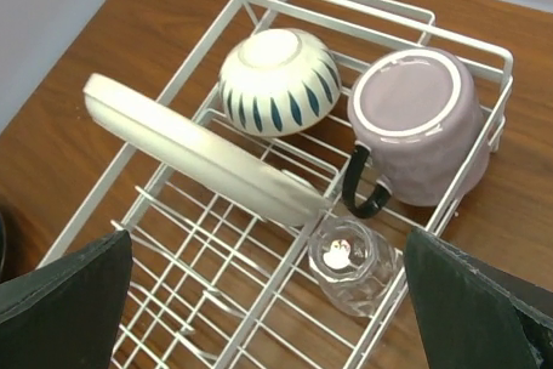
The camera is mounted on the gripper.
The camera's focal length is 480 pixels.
### Using the white bowl located at 280,84 as the anchor, say whether the plate located at 161,132 is right or left of it in the image.
Left

### Moving the plate located at 161,132 so it sits at the dish rack located at 234,365: farther from the camera, or closer to the camera?
Farther

### The dish rack located at 234,365 is the goal: which vertical direction on screen gets the white bowl located at 280,84 there?
Down

### Which way, closer to the camera or farther from it, must the white bowl located at 280,84 be carried to arrive at the plate located at 161,132?
Closer

### If the dish rack located at 234,365 is your reference, is the plate located at 161,132 up or down in this image?
Up

